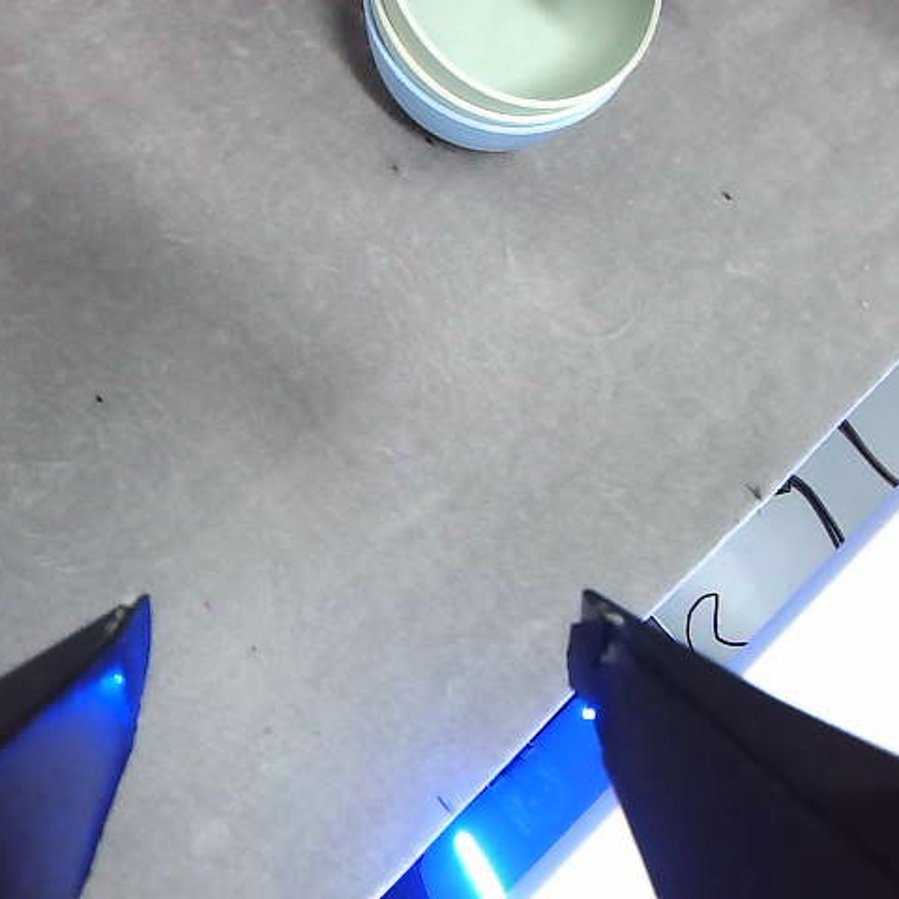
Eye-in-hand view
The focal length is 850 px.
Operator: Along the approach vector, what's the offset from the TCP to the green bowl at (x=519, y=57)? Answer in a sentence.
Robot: The axial distance from the jaws to the green bowl at (x=519, y=57) is 38.7 cm.
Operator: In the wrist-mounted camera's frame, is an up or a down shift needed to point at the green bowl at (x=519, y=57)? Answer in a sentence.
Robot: To line up on the green bowl at (x=519, y=57), the camera view shows the gripper should go up.
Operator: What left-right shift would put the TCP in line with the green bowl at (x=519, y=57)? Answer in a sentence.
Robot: I need to move sideways to line up with the green bowl at (x=519, y=57), and the move is 8.3 cm right.
